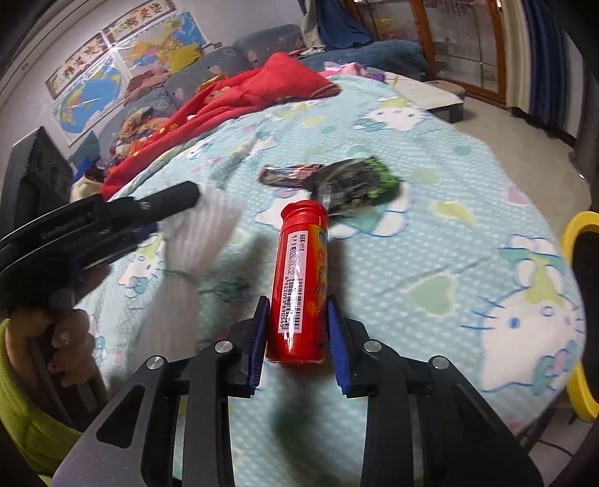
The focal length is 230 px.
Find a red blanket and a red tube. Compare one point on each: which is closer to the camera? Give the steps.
Red blanket: at (283, 76), depth ≈ 36.3 cm
Red tube: at (296, 330), depth ≈ 10.0 cm
Depths: 10.0 < 36.3
Closer: red tube
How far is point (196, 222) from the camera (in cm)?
14.2
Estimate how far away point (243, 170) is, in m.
0.27
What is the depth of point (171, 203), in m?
0.12
